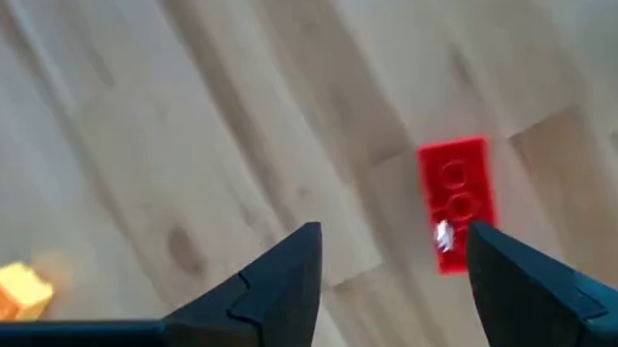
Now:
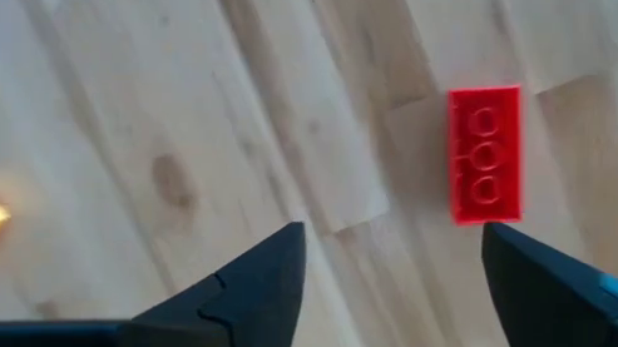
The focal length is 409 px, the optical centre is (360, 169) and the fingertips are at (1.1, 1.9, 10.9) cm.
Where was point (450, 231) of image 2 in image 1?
[442, 277]
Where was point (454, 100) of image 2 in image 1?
[423, 157]
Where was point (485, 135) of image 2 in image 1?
[457, 187]
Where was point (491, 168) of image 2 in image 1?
[467, 218]
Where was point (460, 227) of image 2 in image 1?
[451, 273]
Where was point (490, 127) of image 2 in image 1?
[461, 178]
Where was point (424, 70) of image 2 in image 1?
[398, 126]
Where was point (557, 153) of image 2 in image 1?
[539, 192]
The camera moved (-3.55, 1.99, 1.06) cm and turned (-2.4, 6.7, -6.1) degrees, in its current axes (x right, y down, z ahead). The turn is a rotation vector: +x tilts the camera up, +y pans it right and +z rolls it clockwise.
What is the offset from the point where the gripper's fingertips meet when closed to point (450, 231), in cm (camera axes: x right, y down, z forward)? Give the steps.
In image 1: (442, 277)
Lens distortion: small
Corrected for the turn = (442, 277) rotated by (2.4, -6.7, 6.1) degrees = (382, 263)
Parallax in x = 382 - 450 = -68 px
Pixels from centre = 382 - 360 = 22 px
Depth = (focal length · move right - pixels from centre · move ahead) / parallax = (409 · (-3.55) - 22 · 1.06) / (-68) = (-1451.95 - 23.32) / (-68) = -1475.27 / (-68) = 21.7 cm
Right of the camera = (x - centre x) · depth / focal length = (450 - 360) · 21.7 / 409 = 4.8 cm
Down from the camera = (y - centre y) · depth / focal length = (231 - 169) · 21.7 / 409 = 3.3 cm
Offset = (right, down, depth) - fingertips = (4.8, 3.3, 21.7) - (1.1, 1.9, 10.9) = (3.7, 1.4, 10.8) cm
Would closing now pinch that exact spot? no
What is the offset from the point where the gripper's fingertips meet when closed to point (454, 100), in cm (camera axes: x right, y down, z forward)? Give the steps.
In image 1: (423, 157)
Lens distortion: small
Corrected for the turn = (423, 157) rotated by (2.4, -6.7, 6.1) degrees = (377, 144)
Parallax in x = 377 - 454 = -77 px
Pixels from centre = 377 - 360 = 17 px
Depth = (focal length · move right - pixels from centre · move ahead) / parallax = (409 · (-3.55) - 17 · 1.06) / (-77) = (-1451.95 - 18.02) / (-77) = -1469.97 / (-77) = 19.1 cm
Right of the camera = (x - centre x) · depth / focal length = (454 - 360) · 19.1 / 409 = 4.4 cm
Down from the camera = (y - centre y) · depth / focal length = (100 - 169) · 19.1 / 409 = -3.2 cm
Offset = (right, down, depth) - fingertips = (4.4, -3.2, 19.1) - (1.1, 1.9, 10.9) = (3.3, -5.1, 8.2) cm
Would closing now pinch that exact spot? no
